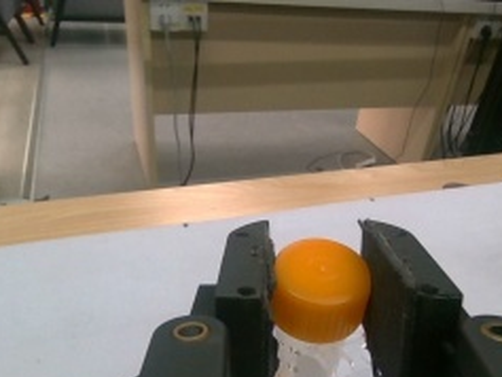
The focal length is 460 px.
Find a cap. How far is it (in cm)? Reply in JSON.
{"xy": [320, 297], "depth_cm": 9.5}
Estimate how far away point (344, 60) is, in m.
1.60
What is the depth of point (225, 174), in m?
1.93
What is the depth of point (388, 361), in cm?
8.7
